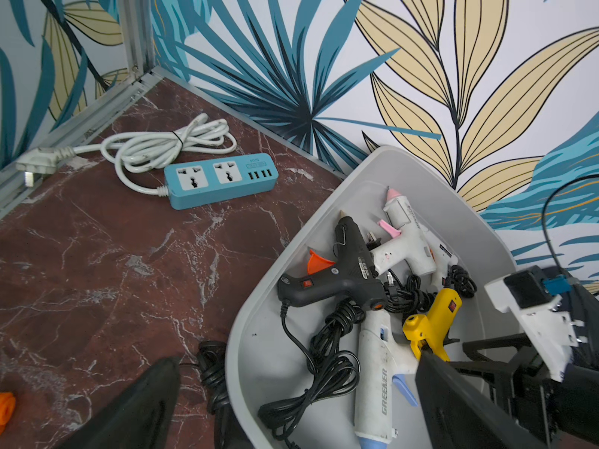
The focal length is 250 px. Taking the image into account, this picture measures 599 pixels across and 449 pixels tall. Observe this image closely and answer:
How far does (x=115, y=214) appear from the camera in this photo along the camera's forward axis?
0.310 metres

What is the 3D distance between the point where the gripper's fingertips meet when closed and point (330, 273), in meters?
0.243

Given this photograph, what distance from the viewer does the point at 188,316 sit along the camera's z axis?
293 mm

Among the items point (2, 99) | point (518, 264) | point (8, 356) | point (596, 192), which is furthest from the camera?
point (518, 264)

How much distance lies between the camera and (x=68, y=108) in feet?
1.243

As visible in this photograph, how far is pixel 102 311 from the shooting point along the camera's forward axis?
265mm

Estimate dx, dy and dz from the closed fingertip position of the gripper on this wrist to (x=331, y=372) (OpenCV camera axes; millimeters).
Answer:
(36, 103, 183)

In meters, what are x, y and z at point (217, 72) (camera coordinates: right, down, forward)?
(-0.146, -0.254, 0.448)

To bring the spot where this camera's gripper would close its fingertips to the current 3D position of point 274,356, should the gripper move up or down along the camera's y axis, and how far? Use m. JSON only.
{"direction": "down", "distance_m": 0.099}

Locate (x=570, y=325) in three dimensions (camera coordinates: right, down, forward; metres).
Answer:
(0.263, 0.092, 0.246)

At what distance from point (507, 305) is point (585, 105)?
302 mm

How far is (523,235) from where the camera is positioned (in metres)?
0.531

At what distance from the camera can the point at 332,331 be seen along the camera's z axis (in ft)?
1.073

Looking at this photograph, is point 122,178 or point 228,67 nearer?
point 122,178

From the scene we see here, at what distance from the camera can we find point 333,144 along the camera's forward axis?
491 mm

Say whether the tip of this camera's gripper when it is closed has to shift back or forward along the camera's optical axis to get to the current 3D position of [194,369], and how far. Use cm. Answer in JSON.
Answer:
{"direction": "forward", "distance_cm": 17.8}

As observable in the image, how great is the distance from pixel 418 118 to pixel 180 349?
0.459 m

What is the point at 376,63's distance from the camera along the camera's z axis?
14.67 inches

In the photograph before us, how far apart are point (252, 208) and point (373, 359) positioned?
0.835 ft

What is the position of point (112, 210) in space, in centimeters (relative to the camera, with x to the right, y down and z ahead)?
(-23.2, -1.7, 31.1)

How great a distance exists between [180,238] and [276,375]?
200 mm

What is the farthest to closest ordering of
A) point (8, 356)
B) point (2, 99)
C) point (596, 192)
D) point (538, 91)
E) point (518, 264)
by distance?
1. point (518, 264)
2. point (596, 192)
3. point (538, 91)
4. point (2, 99)
5. point (8, 356)

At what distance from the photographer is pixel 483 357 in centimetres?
32.8

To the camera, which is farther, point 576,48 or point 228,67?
point 228,67

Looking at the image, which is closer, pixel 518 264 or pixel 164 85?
pixel 164 85

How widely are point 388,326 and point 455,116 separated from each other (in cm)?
31.9

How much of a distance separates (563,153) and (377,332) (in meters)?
0.397
